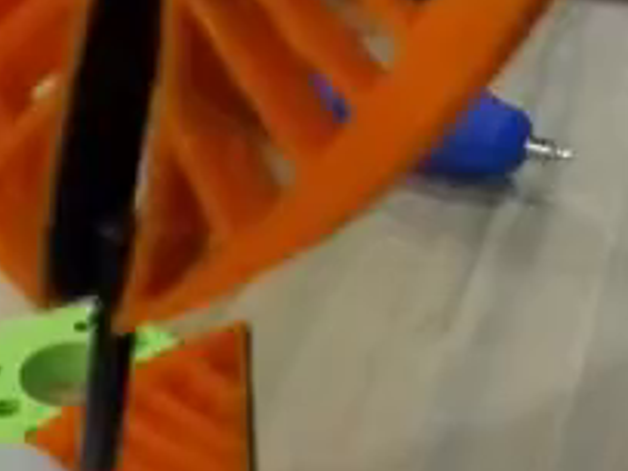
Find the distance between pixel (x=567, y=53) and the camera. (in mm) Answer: Roughly 737 mm.
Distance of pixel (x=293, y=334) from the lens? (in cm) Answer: Roughly 46.3 cm.
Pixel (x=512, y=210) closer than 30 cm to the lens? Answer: No.
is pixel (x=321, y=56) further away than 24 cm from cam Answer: No.
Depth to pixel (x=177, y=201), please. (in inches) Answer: Roughly 5.2 in.
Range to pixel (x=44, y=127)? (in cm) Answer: Roughly 13.6 cm.
